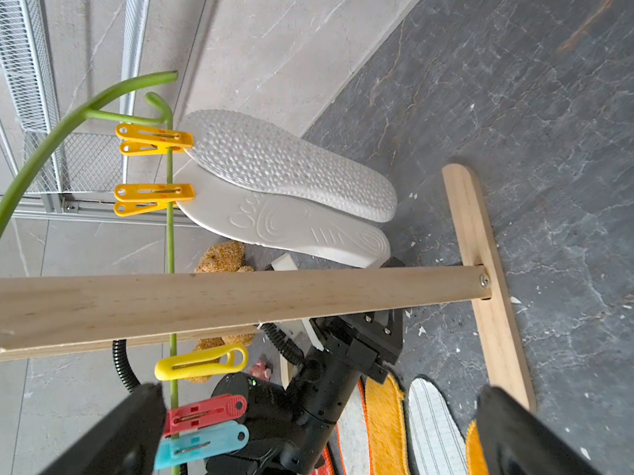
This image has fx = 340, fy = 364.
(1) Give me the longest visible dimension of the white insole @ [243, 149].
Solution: roughly 23.3 cm
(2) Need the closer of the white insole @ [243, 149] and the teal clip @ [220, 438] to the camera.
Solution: the teal clip
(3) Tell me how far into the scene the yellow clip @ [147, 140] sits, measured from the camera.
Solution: roughly 27.0 cm
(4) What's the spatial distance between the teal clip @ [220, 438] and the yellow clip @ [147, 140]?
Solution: roughly 21.0 cm
